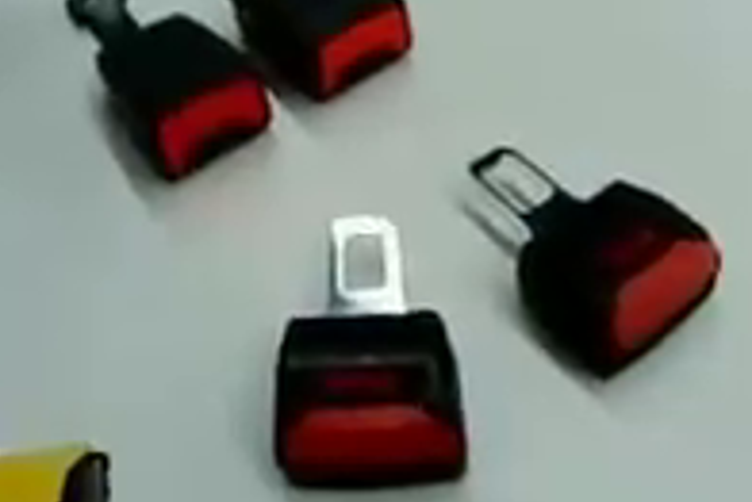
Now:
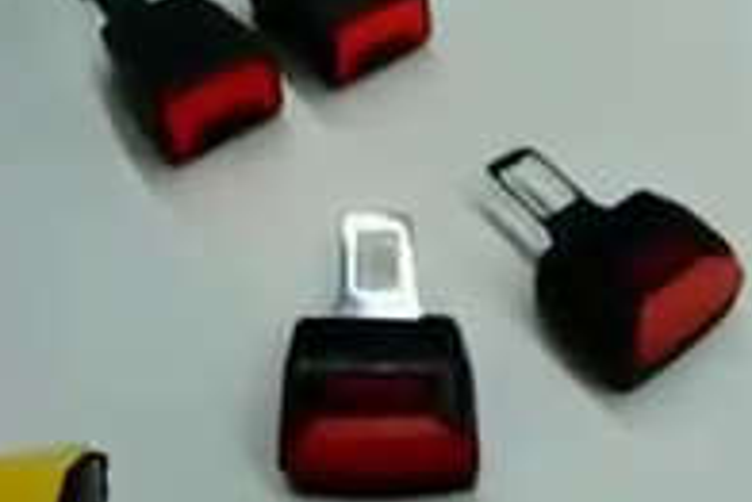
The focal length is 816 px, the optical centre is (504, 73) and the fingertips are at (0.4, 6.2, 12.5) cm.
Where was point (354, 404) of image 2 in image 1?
[345, 397]
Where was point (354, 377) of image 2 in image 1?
[343, 371]
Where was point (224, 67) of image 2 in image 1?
[214, 85]
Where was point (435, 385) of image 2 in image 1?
[420, 375]
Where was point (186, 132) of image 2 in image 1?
[179, 149]
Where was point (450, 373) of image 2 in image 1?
[434, 364]
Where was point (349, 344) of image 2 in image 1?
[338, 340]
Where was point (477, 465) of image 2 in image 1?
[466, 454]
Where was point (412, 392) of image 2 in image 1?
[398, 383]
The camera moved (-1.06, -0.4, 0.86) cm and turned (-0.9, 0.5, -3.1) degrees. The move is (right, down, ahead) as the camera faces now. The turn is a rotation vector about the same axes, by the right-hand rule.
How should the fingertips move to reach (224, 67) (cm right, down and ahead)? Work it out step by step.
In image 1: (214, 85)
Lens distortion: too large to triangulate
Depth by eye ≈ 27.4 cm
Right of the camera ≈ -9.8 cm
Down from the camera ≈ -0.2 cm
From the fingertips = (right, down, depth) − fingertips = (-9.8, -0.2, 27.4) − (0.4, 6.2, 12.5) = (-10.2, -6.4, 14.9) cm
Would the fingertips close on that exact spot? no
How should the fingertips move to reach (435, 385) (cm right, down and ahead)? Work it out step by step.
In image 1: (420, 375)
Lens distortion: large, but it has little effect on this depth
With the camera's turn undone = (420, 375) rotated by (0.9, -0.5, 3.1) degrees = (397, 356)
Disparity in x = 397 − 435 = -38 px
Pixels from centre = 397 − 504 = -107 px
Depth = (focal length × move right − pixels from centre × move ahead) ÷ disparity = (816 × (-1.06) − (-107) × 0.86) ÷ (-38) = (-864.96 − (-92.02)) ÷ (-38) = -772.94 ÷ (-38) = 20.3 cm
Right of the camera ≈ -1.8 cm
Down from the camera ≈ 8.2 cm
From the fingertips = (right, down, depth) − fingertips = (-1.8, 8.2, 20.3) − (0.4, 6.2, 12.5) = (-2.2, 2.0, 7.8) cm
Would the fingertips close on that exact spot? no
